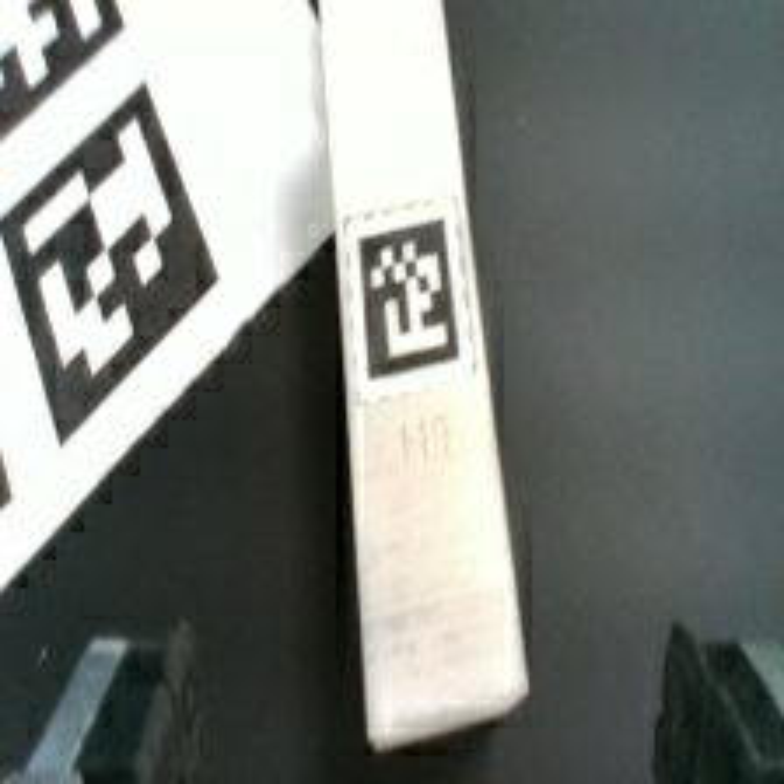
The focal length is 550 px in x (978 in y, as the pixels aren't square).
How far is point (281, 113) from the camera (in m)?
0.168
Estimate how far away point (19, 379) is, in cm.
15.0
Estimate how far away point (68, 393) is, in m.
0.149
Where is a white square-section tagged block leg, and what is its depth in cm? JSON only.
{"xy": [442, 642], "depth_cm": 10.5}
